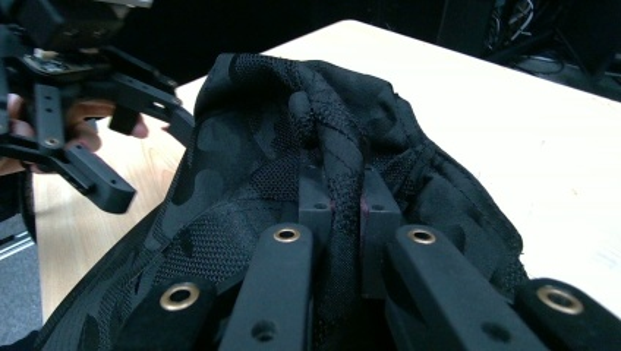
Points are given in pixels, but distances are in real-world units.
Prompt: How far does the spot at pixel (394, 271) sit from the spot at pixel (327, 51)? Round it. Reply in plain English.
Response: Taking depth into account, the spot at pixel (327, 51) and the spot at pixel (394, 271) are 54 cm apart.

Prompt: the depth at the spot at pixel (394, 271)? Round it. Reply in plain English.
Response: Along the camera's viewing axis, the spot at pixel (394, 271) is 7 cm out.

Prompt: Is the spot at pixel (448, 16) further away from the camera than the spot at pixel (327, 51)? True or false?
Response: True

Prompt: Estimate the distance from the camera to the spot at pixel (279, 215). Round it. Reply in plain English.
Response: The spot at pixel (279, 215) is at a depth of 10 cm.

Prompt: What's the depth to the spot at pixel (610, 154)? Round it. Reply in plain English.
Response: The z-distance from the camera to the spot at pixel (610, 154) is 32 cm.

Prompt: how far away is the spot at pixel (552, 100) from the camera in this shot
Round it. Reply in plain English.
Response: Relative to the camera, the spot at pixel (552, 100) sits at a depth of 39 cm.

